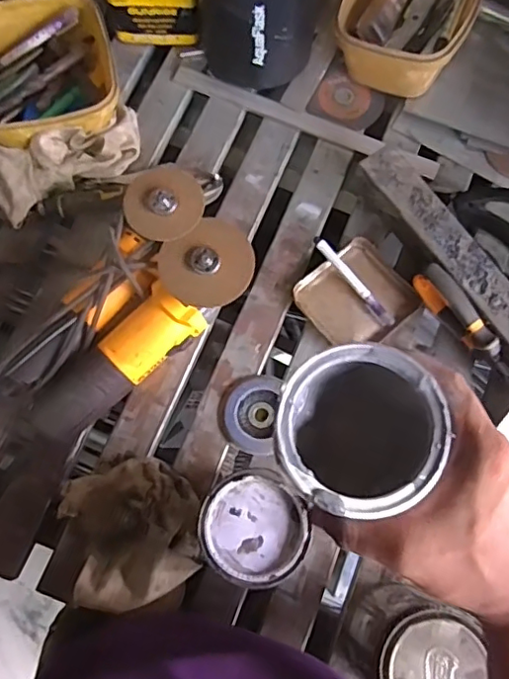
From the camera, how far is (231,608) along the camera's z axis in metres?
0.589

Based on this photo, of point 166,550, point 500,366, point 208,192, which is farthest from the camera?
point 208,192

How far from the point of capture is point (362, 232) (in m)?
0.715

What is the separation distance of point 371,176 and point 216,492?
0.403 meters

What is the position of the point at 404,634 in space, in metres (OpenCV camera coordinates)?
(0.123, 0.241, 0.460)

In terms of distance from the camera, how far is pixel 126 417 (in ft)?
2.112

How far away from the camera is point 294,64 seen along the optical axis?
2.416ft

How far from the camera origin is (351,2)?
731mm

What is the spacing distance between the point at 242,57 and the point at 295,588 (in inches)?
23.88

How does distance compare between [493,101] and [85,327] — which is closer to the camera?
[85,327]

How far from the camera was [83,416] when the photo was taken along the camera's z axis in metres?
0.596

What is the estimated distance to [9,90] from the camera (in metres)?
0.661

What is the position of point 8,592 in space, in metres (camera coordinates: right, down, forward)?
(-0.599, 0.619, 1.409)

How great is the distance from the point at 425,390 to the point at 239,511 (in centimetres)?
24.7

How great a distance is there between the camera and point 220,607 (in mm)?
589

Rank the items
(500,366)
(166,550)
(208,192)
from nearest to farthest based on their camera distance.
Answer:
(166,550), (500,366), (208,192)

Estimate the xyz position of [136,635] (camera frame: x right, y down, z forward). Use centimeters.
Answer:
(-8.8, 22.2, 42.8)

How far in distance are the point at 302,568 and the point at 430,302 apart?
0.330m

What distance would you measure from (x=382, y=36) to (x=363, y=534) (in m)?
0.632

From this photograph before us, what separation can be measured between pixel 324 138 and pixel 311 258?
165 mm

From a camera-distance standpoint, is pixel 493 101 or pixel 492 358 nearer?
pixel 492 358

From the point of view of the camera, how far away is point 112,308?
61.7 cm

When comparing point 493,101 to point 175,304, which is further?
point 493,101
